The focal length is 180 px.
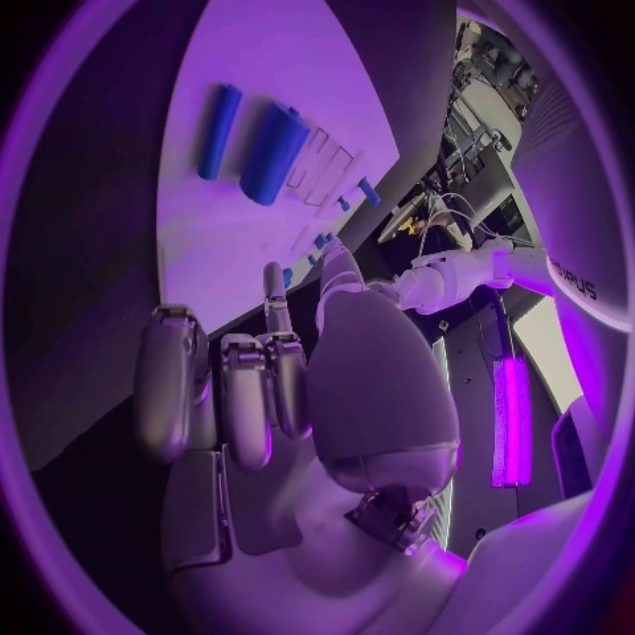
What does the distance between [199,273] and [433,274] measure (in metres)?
0.412

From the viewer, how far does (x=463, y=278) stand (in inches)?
12.58

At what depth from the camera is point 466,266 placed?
0.321 m

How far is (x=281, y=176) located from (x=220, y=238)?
0.089 metres

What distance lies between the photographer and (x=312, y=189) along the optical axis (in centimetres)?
18.5

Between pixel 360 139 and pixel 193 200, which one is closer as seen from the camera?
pixel 193 200

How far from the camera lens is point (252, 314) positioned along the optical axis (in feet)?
1.460

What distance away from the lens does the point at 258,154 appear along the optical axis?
0.334 ft

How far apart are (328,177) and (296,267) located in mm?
238

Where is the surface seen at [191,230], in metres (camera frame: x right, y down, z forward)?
(-0.106, -0.060, 0.128)

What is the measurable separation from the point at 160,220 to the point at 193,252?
53 mm

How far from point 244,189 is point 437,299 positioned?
379 millimetres

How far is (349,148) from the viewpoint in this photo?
0.611ft

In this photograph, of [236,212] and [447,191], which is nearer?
[236,212]

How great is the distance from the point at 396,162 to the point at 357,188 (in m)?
0.135

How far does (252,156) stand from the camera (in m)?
0.106

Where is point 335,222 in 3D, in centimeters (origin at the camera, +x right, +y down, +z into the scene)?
(4.8, -15.8, 35.5)

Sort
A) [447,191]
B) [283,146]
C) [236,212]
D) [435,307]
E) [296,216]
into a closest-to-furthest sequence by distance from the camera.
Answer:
[283,146] < [236,212] < [296,216] < [435,307] < [447,191]

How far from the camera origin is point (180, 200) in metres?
0.099

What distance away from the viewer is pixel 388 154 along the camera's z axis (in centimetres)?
25.7

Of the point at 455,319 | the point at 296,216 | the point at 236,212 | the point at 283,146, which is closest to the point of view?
the point at 283,146

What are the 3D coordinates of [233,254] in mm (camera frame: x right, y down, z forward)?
(-98, -61, 204)

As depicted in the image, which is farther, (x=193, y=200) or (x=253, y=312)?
(x=253, y=312)
